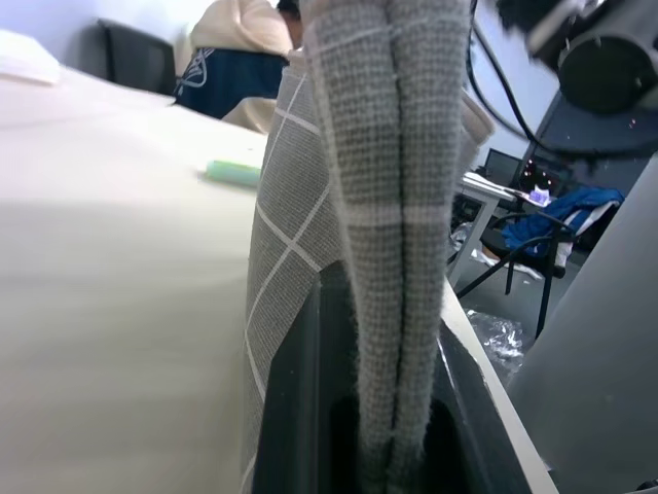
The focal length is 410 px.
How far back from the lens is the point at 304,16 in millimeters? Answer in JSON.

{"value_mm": 59}

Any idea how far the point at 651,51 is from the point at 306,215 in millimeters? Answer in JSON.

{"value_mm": 282}

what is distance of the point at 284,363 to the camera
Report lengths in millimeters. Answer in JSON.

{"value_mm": 65}

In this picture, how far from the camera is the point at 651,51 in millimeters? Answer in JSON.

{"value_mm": 255}

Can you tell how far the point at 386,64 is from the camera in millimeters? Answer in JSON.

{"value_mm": 56}

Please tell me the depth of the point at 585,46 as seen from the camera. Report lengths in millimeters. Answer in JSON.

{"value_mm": 266}

